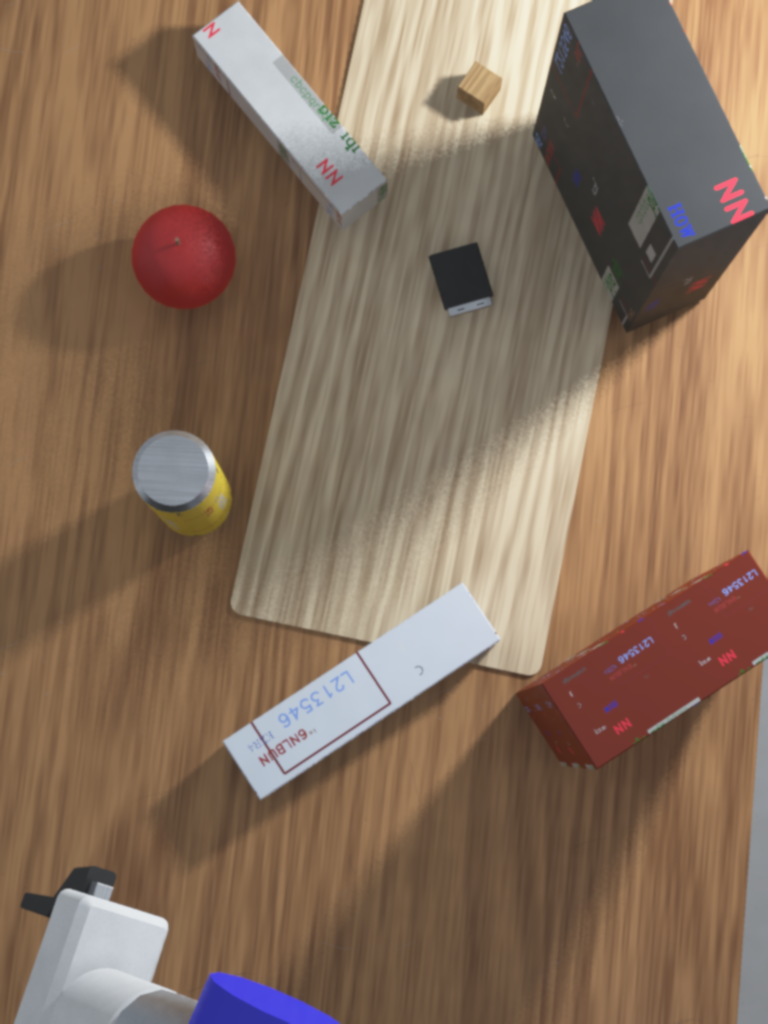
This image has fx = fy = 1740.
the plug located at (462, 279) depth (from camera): 1249 mm
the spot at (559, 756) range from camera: 1191 mm
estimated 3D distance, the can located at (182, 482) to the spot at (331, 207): 253 mm
